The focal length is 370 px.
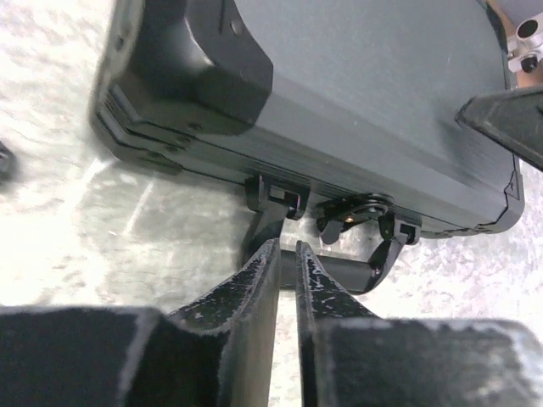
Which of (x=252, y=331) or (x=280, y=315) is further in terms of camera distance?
(x=280, y=315)

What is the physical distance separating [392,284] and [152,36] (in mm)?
281

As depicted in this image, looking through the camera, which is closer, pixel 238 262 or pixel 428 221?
pixel 238 262

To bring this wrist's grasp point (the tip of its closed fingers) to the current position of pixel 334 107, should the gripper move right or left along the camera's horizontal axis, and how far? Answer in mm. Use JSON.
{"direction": "right", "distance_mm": 22}

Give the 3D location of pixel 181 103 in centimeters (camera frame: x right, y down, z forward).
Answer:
(-3.2, -3.6, 13.6)

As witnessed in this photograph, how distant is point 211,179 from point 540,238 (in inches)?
23.97

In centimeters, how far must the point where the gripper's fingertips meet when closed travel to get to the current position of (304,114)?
5.7

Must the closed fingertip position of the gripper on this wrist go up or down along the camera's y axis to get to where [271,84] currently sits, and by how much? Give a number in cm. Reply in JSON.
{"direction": "up", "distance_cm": 6.4}

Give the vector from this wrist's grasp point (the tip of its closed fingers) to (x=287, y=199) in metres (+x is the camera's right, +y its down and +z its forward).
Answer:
(0.003, -0.021, 0.071)

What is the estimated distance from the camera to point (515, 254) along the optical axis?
0.50 m

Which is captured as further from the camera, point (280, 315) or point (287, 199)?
point (280, 315)

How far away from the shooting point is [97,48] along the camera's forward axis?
0.21 metres

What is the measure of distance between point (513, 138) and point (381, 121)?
3.00 inches

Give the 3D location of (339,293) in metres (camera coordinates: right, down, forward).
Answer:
(0.017, 0.022, 0.090)

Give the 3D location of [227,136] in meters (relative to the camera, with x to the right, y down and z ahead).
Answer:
(-0.018, -0.029, 0.159)

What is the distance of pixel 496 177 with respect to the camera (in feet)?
0.86

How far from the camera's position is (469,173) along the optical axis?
236 mm

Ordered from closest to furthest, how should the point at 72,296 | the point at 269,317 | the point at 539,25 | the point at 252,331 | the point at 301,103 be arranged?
1. the point at 252,331
2. the point at 269,317
3. the point at 301,103
4. the point at 72,296
5. the point at 539,25

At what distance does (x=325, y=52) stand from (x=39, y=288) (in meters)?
0.17

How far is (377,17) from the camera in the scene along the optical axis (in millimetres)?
197

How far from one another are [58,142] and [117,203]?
0.133ft

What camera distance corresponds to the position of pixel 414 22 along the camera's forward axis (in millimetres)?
223

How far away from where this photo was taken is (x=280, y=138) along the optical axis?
0.16 m

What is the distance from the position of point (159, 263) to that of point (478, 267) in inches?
15.25

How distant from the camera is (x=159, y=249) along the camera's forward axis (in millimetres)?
210

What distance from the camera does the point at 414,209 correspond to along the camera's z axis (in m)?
0.26

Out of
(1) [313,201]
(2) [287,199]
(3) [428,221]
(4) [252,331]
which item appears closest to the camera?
(4) [252,331]
